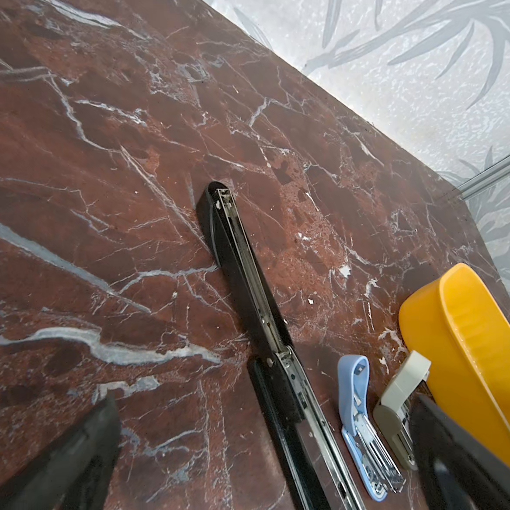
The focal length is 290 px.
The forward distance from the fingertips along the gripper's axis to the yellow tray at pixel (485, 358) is 23.4 centimeters.
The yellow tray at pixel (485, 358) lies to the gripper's right.
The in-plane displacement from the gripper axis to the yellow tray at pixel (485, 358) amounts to 31.0 centimeters right and 22.4 centimeters down.
